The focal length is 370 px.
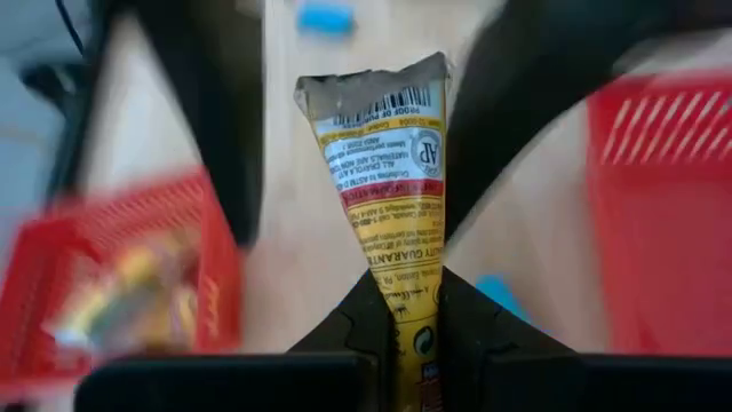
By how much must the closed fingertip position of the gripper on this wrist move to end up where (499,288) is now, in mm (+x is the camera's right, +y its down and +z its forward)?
(62, 24, 95)

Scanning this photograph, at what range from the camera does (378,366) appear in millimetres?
52

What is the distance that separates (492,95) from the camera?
0.297 feet

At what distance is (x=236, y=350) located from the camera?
0.225 meters

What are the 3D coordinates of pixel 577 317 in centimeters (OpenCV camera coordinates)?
(10.7, 5.5, 19.0)

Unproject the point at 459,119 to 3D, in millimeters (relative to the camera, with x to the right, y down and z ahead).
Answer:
(23, -24, 96)

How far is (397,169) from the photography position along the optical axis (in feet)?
0.267

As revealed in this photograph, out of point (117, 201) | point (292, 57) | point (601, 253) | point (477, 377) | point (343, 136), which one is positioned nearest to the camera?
point (477, 377)

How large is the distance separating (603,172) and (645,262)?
0.054 meters

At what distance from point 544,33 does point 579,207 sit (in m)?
0.154

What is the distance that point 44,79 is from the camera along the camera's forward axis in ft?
1.195

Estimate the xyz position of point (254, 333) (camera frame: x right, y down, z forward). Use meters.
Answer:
(-0.072, 0.077, 0.230)

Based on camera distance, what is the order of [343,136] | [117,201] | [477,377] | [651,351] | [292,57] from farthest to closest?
[292,57] → [117,201] → [651,351] → [343,136] → [477,377]

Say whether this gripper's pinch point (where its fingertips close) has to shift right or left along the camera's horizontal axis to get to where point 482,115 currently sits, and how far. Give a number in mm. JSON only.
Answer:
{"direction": "right", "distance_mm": 18}

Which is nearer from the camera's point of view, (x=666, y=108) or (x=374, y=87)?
(x=374, y=87)

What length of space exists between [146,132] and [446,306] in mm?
339

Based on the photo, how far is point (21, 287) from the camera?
24.5 centimetres

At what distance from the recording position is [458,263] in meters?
0.216

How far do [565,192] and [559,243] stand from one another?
3.1 centimetres

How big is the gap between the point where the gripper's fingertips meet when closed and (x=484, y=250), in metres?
0.120

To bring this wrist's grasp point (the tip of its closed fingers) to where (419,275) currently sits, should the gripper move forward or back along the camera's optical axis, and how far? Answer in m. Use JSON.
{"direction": "back", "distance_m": 0.031}

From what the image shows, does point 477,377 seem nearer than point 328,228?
Yes

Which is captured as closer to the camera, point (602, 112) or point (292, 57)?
point (602, 112)

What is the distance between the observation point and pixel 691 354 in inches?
6.77

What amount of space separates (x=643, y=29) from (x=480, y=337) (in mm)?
70

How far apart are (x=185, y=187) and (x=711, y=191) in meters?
0.294

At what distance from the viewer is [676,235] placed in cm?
19.2
